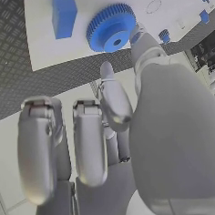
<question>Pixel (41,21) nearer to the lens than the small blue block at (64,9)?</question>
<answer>No</answer>
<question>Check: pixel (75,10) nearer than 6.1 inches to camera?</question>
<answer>Yes</answer>
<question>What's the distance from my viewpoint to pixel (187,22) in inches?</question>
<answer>8.4</answer>
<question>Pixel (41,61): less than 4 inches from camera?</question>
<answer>No</answer>
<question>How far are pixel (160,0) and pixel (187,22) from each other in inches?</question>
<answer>6.1</answer>
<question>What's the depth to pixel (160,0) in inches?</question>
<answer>4.8</answer>
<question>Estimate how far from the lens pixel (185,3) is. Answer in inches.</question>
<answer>5.6</answer>
